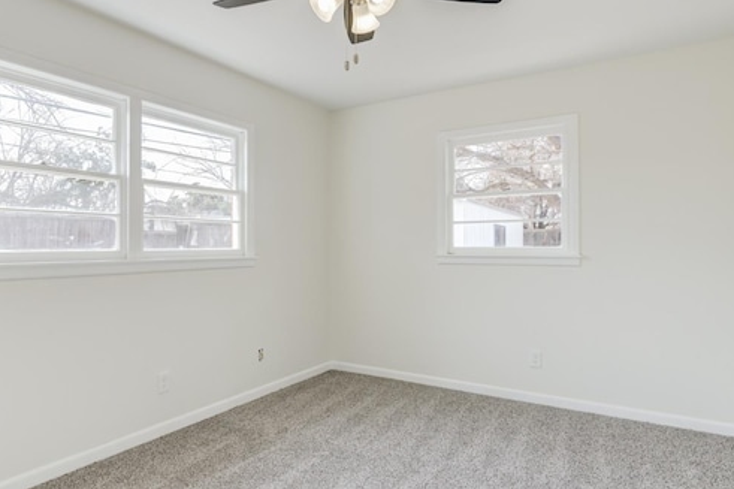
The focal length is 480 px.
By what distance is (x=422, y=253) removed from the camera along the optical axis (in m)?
4.20

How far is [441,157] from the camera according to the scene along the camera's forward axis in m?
4.12

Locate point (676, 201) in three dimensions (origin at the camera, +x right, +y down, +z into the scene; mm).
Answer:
(2040, -287, 3323)

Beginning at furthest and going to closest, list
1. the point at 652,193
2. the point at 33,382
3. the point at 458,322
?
the point at 458,322 → the point at 652,193 → the point at 33,382

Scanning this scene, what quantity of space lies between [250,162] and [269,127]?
1.33 ft

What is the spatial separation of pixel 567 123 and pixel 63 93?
3.34 meters

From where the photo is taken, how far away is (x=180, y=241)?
3.21 metres

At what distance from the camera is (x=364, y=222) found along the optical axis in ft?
14.7

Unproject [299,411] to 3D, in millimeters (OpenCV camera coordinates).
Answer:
(-501, 1229, 3454)

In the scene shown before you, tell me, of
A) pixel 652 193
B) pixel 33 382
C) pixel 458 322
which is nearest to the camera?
pixel 33 382

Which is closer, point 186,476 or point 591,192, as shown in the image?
point 186,476

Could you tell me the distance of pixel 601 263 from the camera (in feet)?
11.6

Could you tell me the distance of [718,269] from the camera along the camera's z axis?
3.22 m

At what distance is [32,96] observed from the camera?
238 cm

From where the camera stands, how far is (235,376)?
3571 mm

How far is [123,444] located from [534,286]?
3.05 meters

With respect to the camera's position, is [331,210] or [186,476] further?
[331,210]

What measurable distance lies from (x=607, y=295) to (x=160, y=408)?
3166 millimetres

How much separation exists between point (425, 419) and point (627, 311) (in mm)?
1596

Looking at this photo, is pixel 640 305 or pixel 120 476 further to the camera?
pixel 640 305

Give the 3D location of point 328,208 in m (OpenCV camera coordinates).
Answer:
(-0.39, -0.35, 4.66)

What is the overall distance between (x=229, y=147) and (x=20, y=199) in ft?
5.15

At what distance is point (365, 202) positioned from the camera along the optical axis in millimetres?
4486
